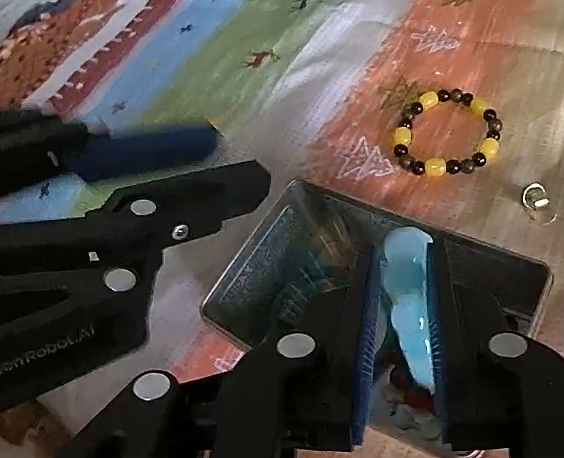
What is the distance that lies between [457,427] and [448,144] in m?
0.27

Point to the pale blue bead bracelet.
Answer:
[412, 311]

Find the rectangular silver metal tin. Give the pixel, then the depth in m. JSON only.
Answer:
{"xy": [260, 258], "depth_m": 0.247}

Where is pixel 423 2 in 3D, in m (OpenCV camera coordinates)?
(0.125, -0.210, 0.383)

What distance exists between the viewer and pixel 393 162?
1.017ft

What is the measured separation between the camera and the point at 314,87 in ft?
1.20

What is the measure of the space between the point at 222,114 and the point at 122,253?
0.29 m

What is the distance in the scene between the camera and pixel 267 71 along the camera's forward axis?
0.39 m

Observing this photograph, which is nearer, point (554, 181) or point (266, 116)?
point (554, 181)

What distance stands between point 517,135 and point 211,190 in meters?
0.24

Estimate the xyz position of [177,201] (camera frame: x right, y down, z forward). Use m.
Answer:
(-0.029, -0.007, 0.129)

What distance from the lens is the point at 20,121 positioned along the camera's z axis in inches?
5.66

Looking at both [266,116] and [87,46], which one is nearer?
[266,116]

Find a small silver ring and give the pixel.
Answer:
[534, 197]

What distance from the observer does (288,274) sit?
27.2 centimetres

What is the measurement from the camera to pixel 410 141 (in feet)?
1.02

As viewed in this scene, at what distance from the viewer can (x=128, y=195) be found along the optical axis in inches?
4.83

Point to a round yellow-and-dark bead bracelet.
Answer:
(428, 102)

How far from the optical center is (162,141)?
6.42 inches

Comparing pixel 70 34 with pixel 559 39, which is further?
pixel 70 34

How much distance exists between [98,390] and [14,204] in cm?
24.2
